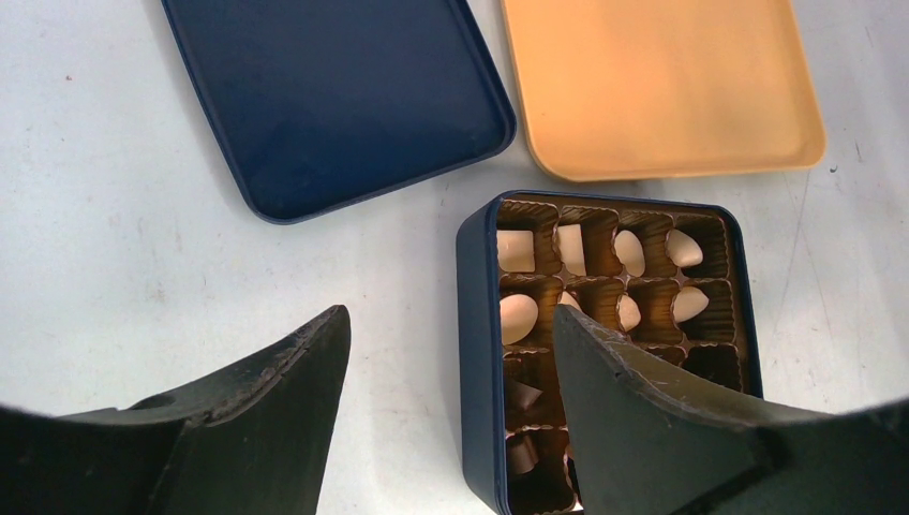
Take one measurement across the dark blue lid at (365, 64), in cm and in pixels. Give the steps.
True size ≈ 19.2 cm
Edges: (208, 118), (477, 27)
Size in the image = √((477 - 208)² + (118 - 27)²) = 284 px
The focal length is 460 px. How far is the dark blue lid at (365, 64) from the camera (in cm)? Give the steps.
Distance = focal length × true size / size in the image = 460 × 19.2 / 284 = 31.1 cm
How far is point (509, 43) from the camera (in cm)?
34.1
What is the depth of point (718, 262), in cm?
31.4
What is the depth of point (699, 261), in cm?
32.3
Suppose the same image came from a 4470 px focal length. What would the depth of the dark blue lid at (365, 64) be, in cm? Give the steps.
Distance = focal length × true size / size in the image = 4470 × 19.2 / 284 = 302.2 cm
